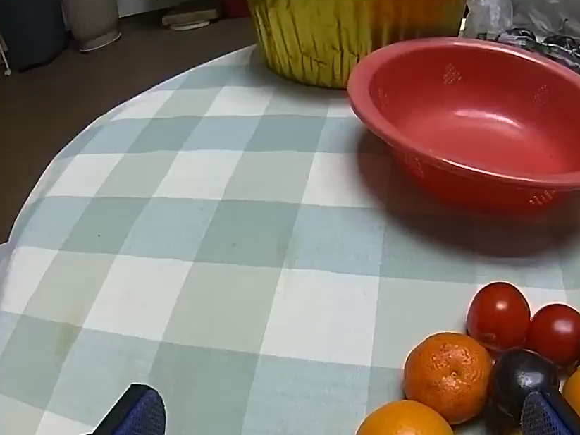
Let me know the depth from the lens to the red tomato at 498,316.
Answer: Approximately 18.7 centimeters.
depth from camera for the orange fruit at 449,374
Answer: Approximately 16.5 centimeters.
